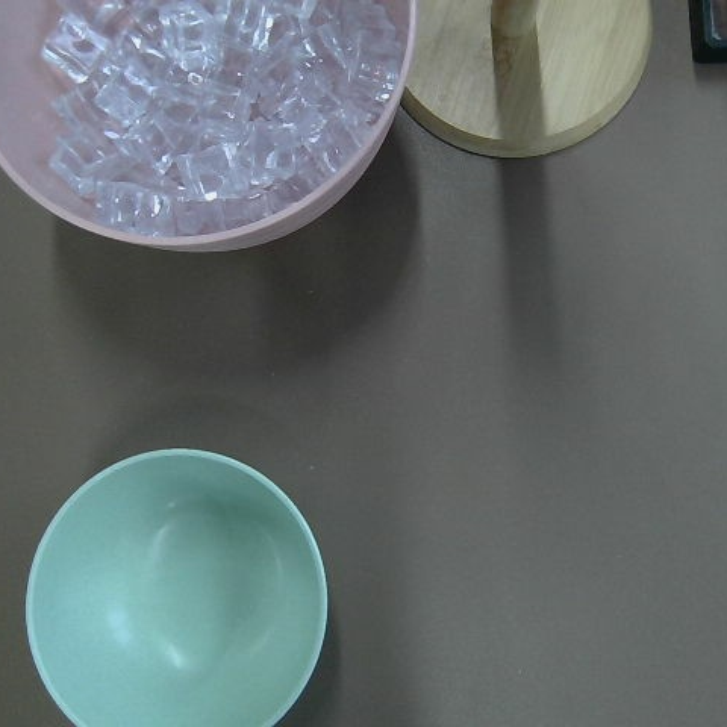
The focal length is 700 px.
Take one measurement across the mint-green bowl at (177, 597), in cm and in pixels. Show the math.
Real size ≈ 13.5 cm
Edges: (28, 588), (326, 588)
Size in pixels = 326 - 28 = 298 px
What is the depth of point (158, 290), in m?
0.39
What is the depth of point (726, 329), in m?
0.37
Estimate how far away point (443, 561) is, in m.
0.36
